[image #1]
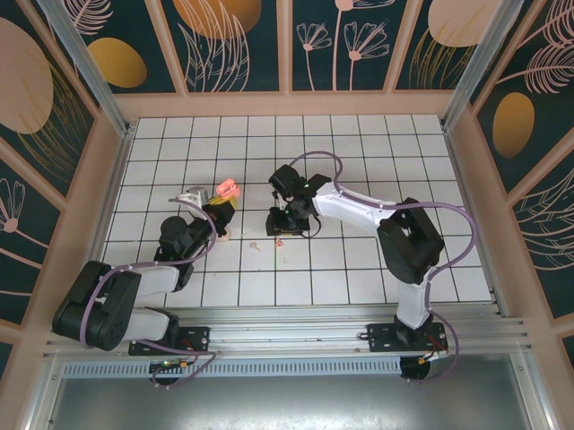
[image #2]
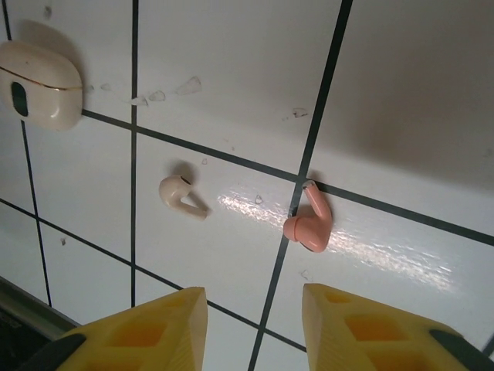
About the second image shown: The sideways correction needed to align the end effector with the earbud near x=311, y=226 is 27 mm right.
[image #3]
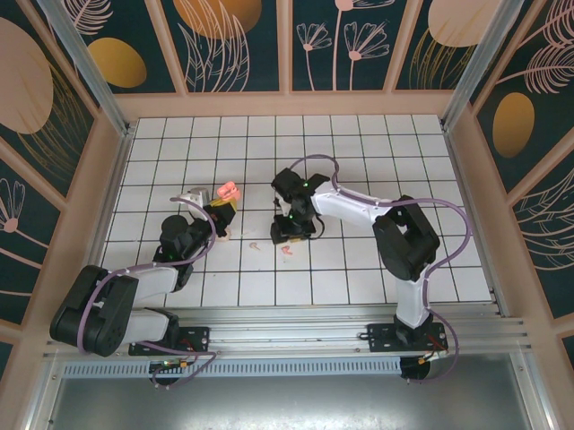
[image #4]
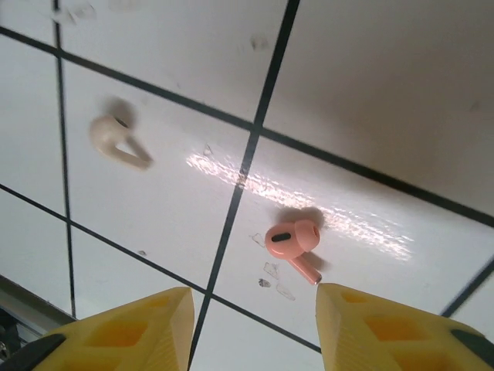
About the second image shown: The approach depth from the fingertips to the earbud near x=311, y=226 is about 49 mm.
